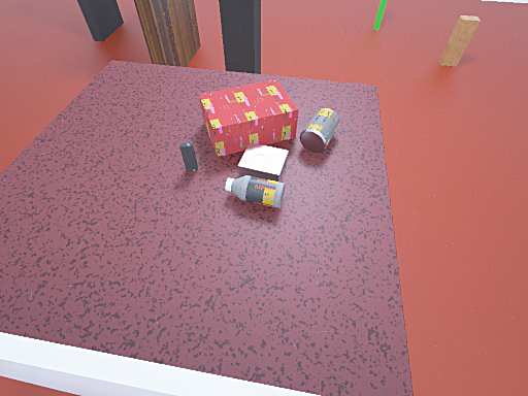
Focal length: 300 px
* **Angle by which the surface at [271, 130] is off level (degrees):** 90
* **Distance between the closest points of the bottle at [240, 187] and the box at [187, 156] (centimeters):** 10.5
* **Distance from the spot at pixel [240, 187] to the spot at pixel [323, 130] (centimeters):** 26.9
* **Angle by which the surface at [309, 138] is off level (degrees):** 90
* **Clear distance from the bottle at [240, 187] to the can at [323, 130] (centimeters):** 16.5
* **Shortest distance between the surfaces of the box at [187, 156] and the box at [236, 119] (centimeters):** 6.0
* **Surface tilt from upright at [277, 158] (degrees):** 89
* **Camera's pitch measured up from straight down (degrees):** 39
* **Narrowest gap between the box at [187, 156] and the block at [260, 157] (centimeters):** 10.6
